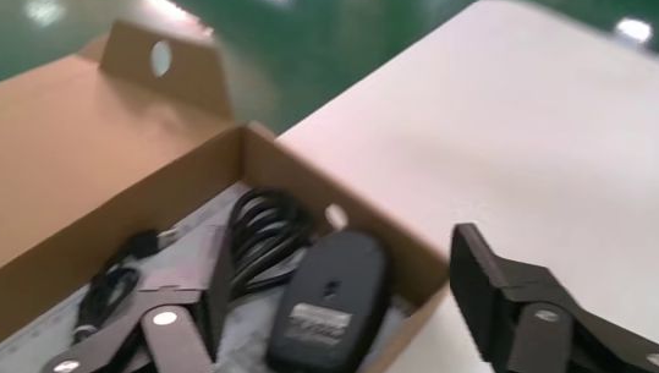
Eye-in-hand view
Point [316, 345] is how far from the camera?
28.3 cm.
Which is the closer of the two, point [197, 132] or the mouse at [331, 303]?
The mouse at [331, 303].
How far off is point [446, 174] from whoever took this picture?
46.4 cm.
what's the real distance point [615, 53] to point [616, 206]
28.8 cm.
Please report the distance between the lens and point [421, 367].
32.6 cm.
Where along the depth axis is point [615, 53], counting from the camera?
66.5 cm.
